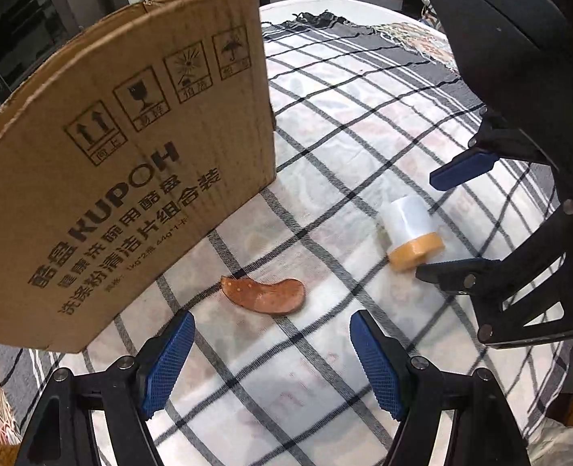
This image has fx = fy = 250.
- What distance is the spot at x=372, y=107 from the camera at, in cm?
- 24.3 centimeters
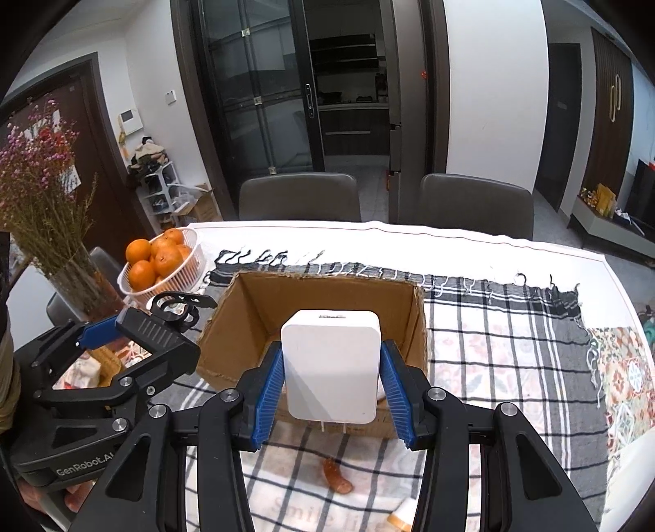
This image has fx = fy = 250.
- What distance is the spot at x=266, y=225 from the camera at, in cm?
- 69.4 centimeters
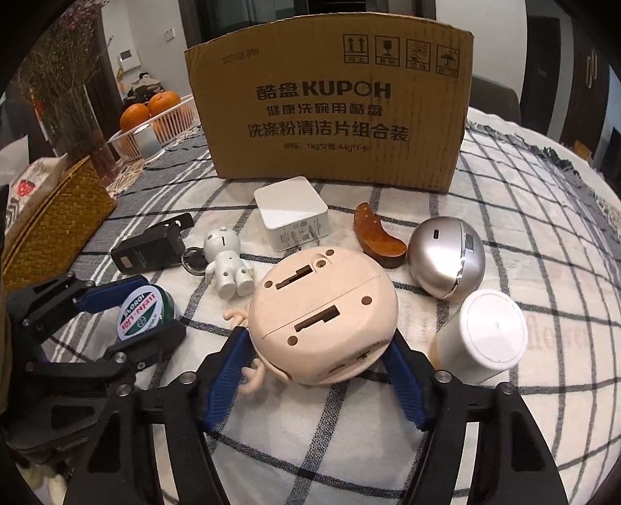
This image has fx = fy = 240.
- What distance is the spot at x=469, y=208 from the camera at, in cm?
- 18.0 centimeters
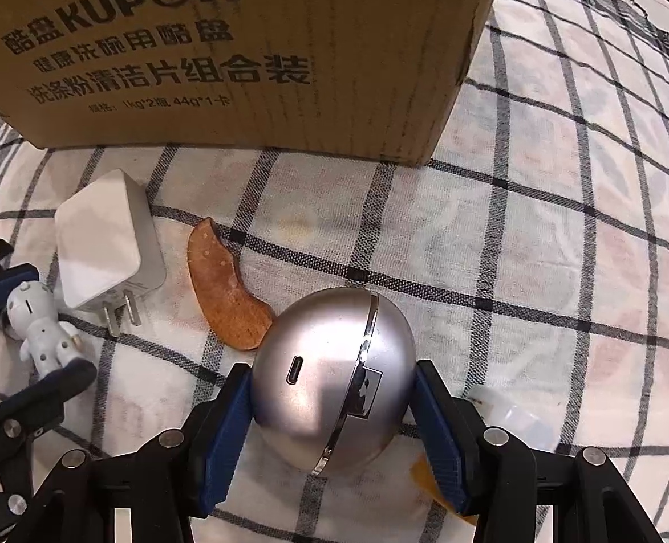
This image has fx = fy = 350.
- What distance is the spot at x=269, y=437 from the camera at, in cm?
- 10.1 centimeters
